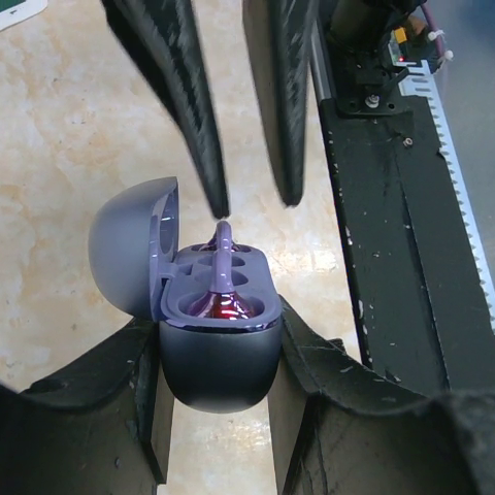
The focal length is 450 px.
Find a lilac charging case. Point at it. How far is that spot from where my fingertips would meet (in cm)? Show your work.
Where the fingertips would meet: at (219, 305), depth ≈ 14.9 cm
Lilac charging case: at (153, 277), depth ≈ 9.3 cm
Forward = object depth - fingertip depth = 9.3 - 14.9 = -5.6 cm
Right of the fingertips ≈ -1.4 cm
Down from the fingertips ≈ -1.3 cm
Total distance = √(forward² + right² + down²) = √((-5.6)² + (-1.4)² + (-1.3)²) = 5.9 cm
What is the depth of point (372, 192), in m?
0.408
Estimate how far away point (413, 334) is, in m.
0.365
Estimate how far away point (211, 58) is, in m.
0.439
